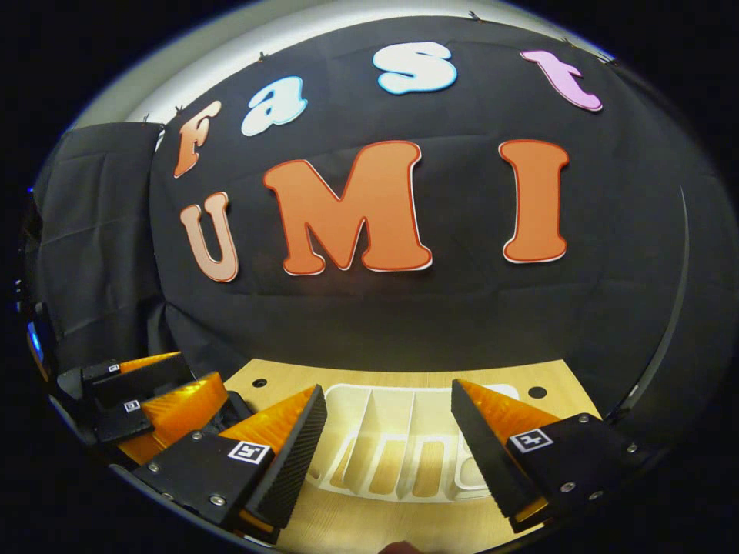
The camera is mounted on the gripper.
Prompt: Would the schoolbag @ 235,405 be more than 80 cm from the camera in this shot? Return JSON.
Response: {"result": false}

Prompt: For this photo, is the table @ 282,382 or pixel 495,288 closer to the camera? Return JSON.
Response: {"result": "pixel 495,288"}

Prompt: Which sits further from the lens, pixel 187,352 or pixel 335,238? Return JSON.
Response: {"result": "pixel 187,352"}

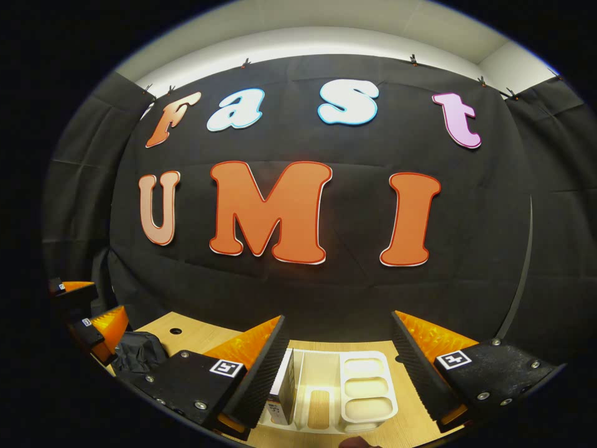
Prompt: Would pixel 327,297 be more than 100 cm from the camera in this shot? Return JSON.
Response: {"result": false}

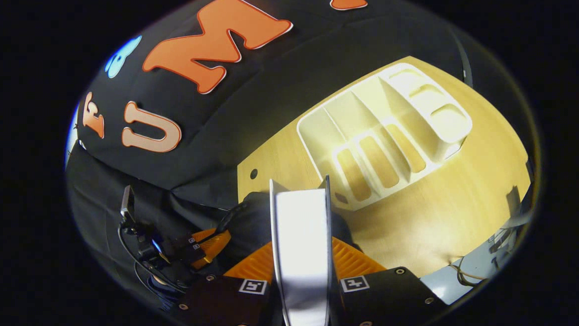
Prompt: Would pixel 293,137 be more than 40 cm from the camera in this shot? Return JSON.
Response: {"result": true}

